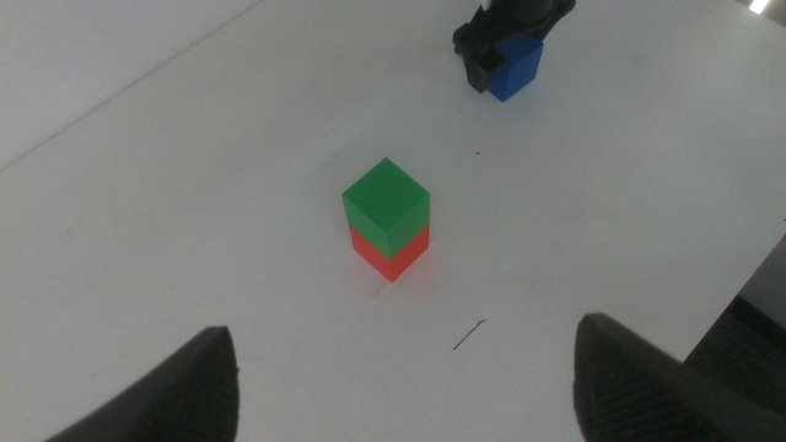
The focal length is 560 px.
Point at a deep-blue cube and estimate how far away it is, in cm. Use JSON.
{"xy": [522, 49], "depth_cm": 55.4}
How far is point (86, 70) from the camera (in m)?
0.592
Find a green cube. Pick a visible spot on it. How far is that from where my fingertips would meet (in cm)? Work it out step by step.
Where the fingertips would meet: at (411, 366), depth ≈ 11.9 cm
Green cube: at (386, 198), depth ≈ 42.7 cm
Ahead = object depth - fingertip depth = 42.7 - 11.9 = 30.8 cm
Right of the fingertips ≈ -0.9 cm
Down from the fingertips ≈ -4.9 cm
Distance = sqrt(ahead^2 + right^2 + down^2) = sqrt(30.8^2 + (-0.9)^2 + (-4.9)^2) = 31.2 cm
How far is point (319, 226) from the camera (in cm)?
55.0
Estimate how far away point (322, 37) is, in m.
0.698
